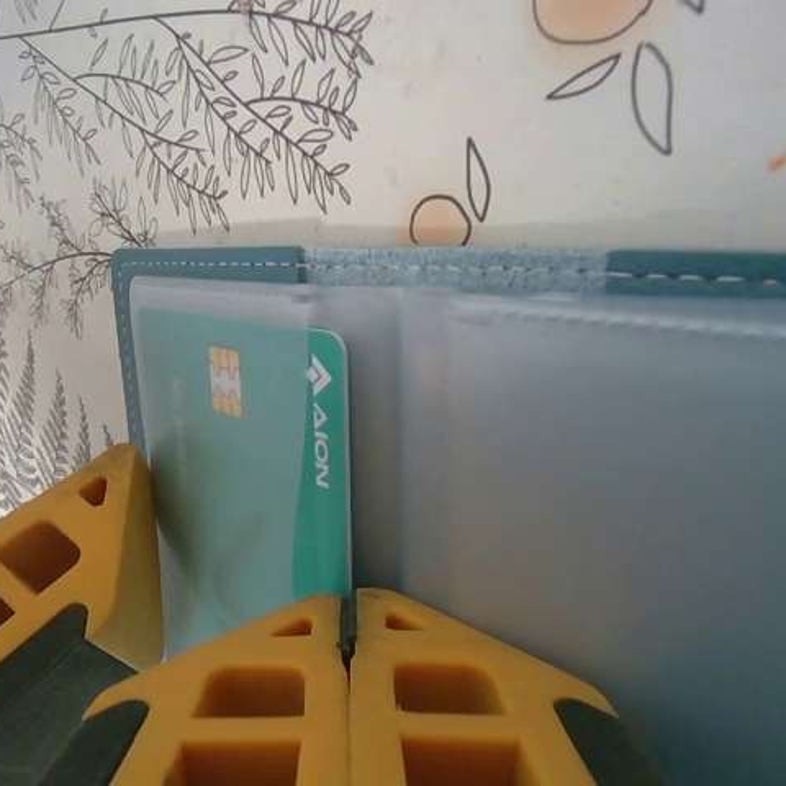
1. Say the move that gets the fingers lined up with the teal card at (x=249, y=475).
left 0.6 inches; up 0.5 inches
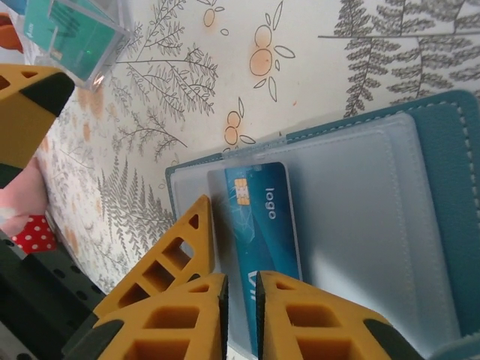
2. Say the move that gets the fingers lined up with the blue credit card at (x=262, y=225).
right 0.3 inches; up 0.3 inches
